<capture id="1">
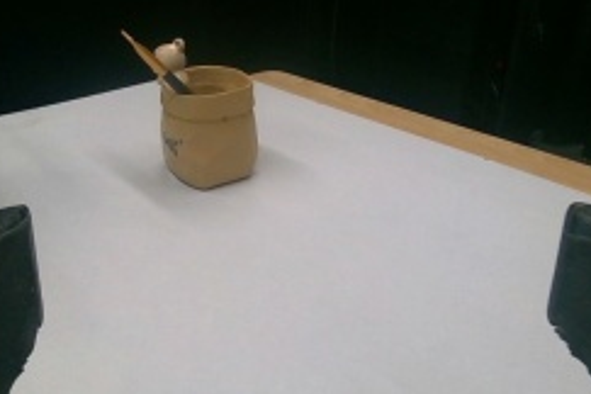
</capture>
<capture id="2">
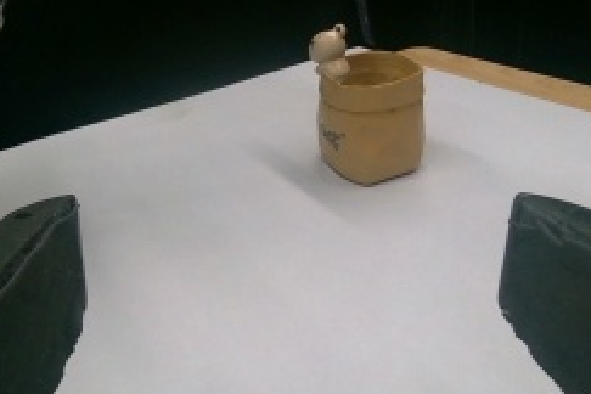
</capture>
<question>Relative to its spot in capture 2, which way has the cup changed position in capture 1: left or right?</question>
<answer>Left.</answer>
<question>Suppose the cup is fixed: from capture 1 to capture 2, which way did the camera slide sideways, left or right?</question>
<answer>Left.</answer>
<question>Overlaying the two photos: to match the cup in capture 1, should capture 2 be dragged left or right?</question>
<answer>Left.</answer>
